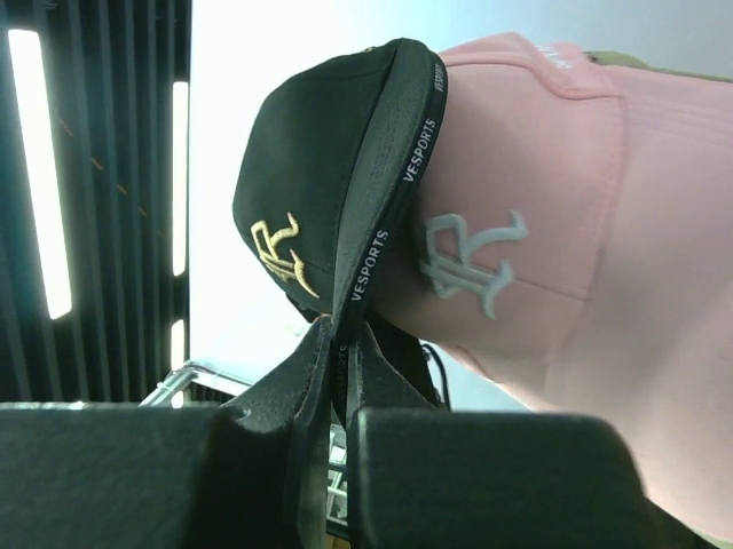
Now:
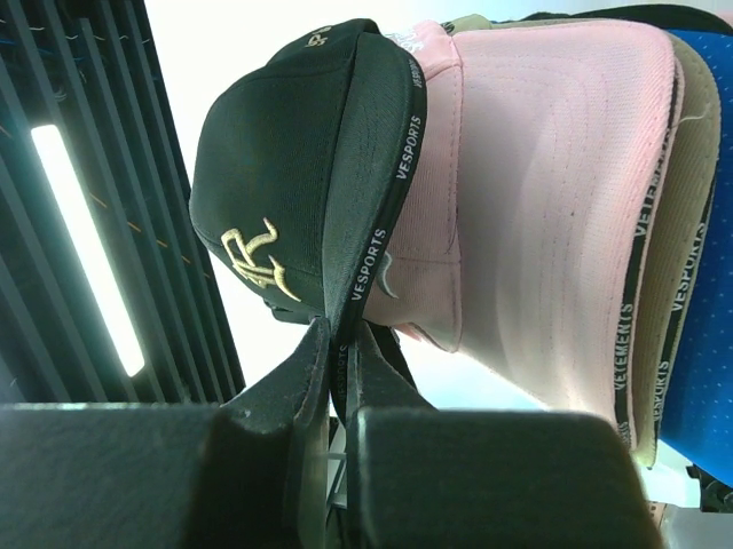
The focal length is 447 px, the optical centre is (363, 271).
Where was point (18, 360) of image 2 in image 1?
out of view
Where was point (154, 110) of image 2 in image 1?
[149, 50]
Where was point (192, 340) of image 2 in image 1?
[129, 296]
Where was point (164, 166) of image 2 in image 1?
[144, 111]
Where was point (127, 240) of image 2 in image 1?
[86, 177]
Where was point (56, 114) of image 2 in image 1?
[41, 22]
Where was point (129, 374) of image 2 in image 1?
[52, 317]
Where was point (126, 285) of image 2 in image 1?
[73, 223]
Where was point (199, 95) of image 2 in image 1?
[227, 49]
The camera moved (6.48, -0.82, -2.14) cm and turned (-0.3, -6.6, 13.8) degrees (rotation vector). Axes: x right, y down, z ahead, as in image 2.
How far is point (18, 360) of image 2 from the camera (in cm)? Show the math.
In image 1: out of view, so can't triangulate
Depth by eye ≈ 178.8 cm
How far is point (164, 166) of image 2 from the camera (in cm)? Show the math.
In image 1: (144, 111)
Lens distortion: small
With the camera's turn undone = (144, 111) rotated by (0.3, 6.6, -13.8) degrees = (174, 165)
Disparity in x = 174 - 164 = 10 px
Pixels from centre = 174 - 363 = -189 px
Depth = (focal length × move right - pixels from centre × move ahead) / disparity = (447 × 6.48 - (-189) × (-2.14)) / 10 = (2896.56 - 404.46) / 10 = 2492.1 / 10 = 249.2 cm
